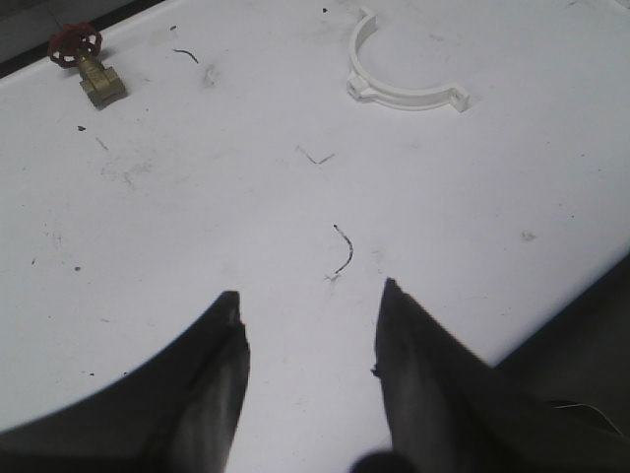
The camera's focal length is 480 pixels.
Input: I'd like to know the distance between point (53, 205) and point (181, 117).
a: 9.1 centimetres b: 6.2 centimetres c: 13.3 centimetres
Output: c
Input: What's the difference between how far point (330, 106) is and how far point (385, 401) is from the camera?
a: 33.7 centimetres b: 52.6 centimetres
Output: a
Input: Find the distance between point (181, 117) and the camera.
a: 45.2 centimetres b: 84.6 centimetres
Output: a
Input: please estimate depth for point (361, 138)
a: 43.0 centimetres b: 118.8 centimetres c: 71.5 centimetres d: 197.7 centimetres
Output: a
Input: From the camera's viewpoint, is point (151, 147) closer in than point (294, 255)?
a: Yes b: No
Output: b
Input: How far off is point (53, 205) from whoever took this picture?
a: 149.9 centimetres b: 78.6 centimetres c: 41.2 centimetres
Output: c
